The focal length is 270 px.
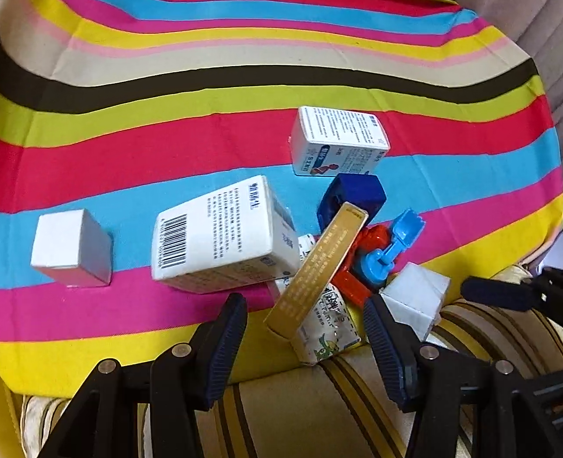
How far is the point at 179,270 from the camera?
0.394 feet

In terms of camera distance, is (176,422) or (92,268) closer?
(176,422)

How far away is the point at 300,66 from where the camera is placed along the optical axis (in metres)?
0.28

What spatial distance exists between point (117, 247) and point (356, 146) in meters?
0.18

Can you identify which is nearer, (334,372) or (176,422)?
(176,422)

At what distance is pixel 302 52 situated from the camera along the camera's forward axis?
300mm

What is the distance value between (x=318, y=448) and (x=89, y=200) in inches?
8.55

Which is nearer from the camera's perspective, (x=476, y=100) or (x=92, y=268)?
(x=92, y=268)

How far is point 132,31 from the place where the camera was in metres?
0.26

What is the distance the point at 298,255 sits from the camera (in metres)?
0.14

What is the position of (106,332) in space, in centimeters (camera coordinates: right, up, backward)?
(-11.3, -6.5, -13.6)

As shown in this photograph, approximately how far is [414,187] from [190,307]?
0.21 m

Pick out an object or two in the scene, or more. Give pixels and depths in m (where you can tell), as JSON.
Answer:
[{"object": "plain white box", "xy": [415, 301], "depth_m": 0.124}, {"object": "white cube", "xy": [70, 248]}, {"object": "dark blue block", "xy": [353, 196], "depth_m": 0.149}, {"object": "long gold box", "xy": [322, 271], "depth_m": 0.120}, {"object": "striped cloth", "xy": [221, 56], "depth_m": 0.268}, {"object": "barcode box", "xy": [217, 240], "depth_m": 0.118}]

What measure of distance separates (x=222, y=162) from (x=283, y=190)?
53 mm

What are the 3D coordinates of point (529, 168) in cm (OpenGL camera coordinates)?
(38.9, 9.7, -28.2)

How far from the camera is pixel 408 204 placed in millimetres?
218

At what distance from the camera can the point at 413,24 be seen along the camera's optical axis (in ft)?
1.32

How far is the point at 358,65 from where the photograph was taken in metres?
0.31
